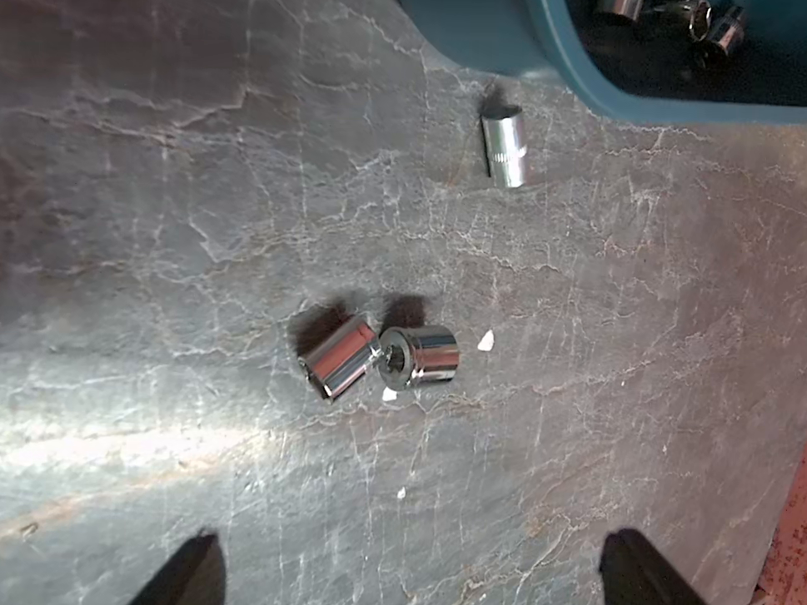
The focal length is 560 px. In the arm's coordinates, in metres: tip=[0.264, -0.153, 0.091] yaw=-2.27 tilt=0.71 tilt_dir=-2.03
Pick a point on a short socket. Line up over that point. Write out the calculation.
Short socket: at (338, 362)
Where the gripper would land: (223, 366)
Gap right in the image ≈ 0.028 m
Gap up in the image ≈ -0.004 m
Image right, in the arm's axes = (cos(yaw), sin(yaw)) = (cos(-2.27), sin(-2.27)) = (-0.644, -0.765)
Image up, in the arm's axes = (-sin(yaw), cos(yaw)) = (0.765, -0.644)
Move = gap right × image right + gap up × image up = 0.028 × (-0.644, -0.765) + (-0.004) × (0.765, -0.644) = (-0.021, -0.019) m
Goal = tip + move = (0.264, -0.153) + (-0.021, -0.019) = (0.243, -0.172) m
Length of the move = √((-0.021)² + (-0.019)²) = 0.028 m
Lined up to begin with (within 0.02 m)? 0.028 ≥ 0.02, so no
